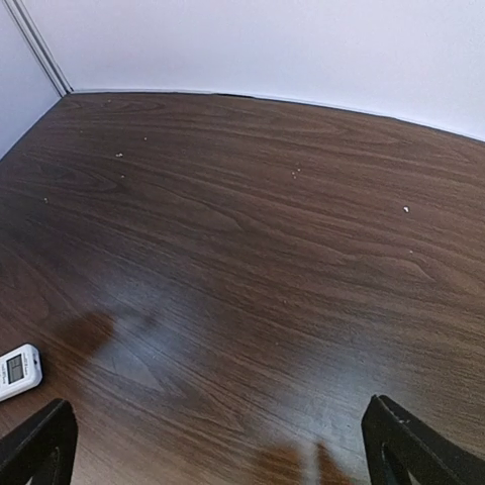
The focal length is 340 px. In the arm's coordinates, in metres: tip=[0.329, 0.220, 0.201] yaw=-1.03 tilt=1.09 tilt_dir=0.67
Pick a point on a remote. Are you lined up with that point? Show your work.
Remote: at (11, 374)
Where the gripper would land if it went straight down: (279, 448)
Error right in the image ≈ -0.276 m
Error up in the image ≈ 0.064 m
Image right, in the arm's axes = (cos(yaw), sin(yaw)) = (cos(-1.03), sin(-1.03)) = (0.515, -0.857)
Image up, in the arm's axes = (-sin(yaw), cos(yaw)) = (0.857, 0.515)
Move = error right × image right + error up × image up = -0.276 × (0.515, -0.857) + 0.064 × (0.857, 0.515) = (-0.087, 0.269) m
New position = tip + move = (0.329, 0.220) + (-0.087, 0.269) = (0.242, 0.489) m
Distance to move = √((-0.087)² + 0.269²) = 0.283 m
Lined up (within 0.02 m)? 0.283 ≥ 0.02, so no
